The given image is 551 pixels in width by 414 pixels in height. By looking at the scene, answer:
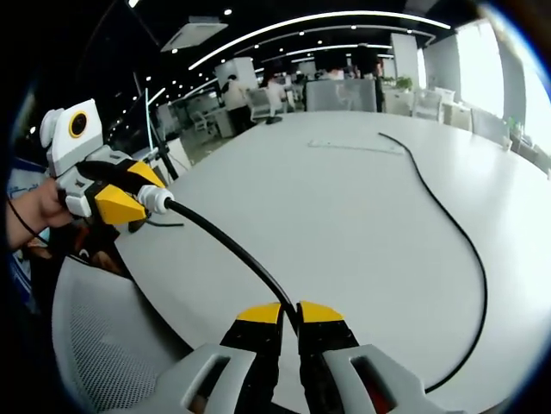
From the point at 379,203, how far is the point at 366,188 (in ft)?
0.175

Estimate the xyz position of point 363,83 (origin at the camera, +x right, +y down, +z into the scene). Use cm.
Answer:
(48.0, -78.6, 80.7)

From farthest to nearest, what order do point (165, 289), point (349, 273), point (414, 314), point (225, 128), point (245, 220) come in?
point (225, 128), point (245, 220), point (165, 289), point (349, 273), point (414, 314)

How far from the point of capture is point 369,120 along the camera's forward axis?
0.714m

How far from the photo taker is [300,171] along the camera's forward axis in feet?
1.427

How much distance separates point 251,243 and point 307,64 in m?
5.305

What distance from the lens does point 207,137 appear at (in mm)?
4127

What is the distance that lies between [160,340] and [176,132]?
5.588 metres

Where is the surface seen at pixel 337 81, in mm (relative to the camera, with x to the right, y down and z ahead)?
(329, -822, 875)

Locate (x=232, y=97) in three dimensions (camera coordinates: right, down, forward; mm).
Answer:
(-928, -2115, 2734)

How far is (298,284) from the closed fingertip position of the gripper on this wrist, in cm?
9.7

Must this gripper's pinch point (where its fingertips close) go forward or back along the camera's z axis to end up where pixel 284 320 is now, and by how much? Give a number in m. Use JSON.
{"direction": "forward", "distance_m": 0.059}

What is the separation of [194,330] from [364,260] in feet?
0.814

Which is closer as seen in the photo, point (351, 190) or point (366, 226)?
point (366, 226)

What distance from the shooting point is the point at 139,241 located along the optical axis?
0.360 m

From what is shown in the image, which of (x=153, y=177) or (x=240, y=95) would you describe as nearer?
(x=153, y=177)

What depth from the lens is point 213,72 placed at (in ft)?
13.371

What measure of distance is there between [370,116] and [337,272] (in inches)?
35.70

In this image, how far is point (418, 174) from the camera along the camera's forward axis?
333 millimetres

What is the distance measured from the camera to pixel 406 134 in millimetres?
527

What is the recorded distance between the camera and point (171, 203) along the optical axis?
109 millimetres

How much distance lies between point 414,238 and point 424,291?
89mm

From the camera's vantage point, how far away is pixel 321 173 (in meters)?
0.406

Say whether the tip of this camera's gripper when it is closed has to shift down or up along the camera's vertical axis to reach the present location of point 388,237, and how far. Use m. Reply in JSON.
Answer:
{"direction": "up", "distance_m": 0.027}

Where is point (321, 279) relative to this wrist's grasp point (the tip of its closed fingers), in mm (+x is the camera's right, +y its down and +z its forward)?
(43, 21, 90)

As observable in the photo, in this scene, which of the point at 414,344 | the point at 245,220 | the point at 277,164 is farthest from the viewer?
the point at 277,164

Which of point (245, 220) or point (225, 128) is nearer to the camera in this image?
point (245, 220)
